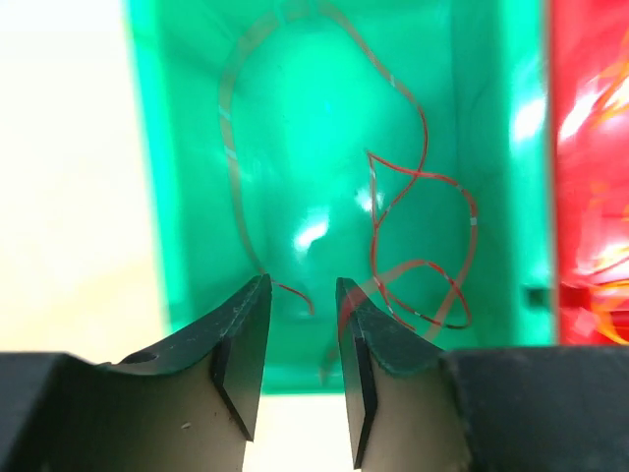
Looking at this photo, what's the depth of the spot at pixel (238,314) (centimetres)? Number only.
10.3
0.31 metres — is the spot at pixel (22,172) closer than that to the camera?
Yes
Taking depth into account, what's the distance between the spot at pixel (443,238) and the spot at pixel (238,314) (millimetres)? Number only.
118
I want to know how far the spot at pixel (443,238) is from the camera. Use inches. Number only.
7.3
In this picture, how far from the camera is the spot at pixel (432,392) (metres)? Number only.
0.040
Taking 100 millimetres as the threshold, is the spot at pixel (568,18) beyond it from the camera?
Yes
